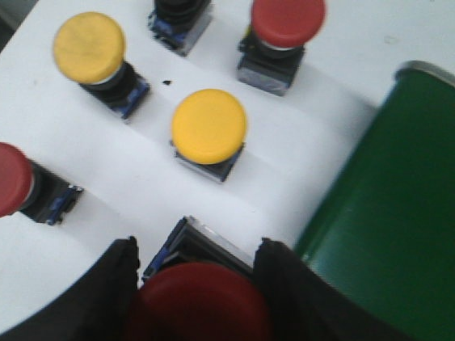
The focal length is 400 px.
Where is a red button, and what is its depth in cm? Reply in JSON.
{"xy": [197, 324], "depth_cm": 9.9}
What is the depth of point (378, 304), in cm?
20.2
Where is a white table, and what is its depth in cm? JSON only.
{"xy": [124, 178], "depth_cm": 27.5}
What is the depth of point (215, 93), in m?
0.220
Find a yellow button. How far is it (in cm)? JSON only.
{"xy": [208, 128], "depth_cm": 21.5}
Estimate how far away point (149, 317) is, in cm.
10.1
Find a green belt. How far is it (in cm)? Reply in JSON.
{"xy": [391, 201], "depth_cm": 21.0}
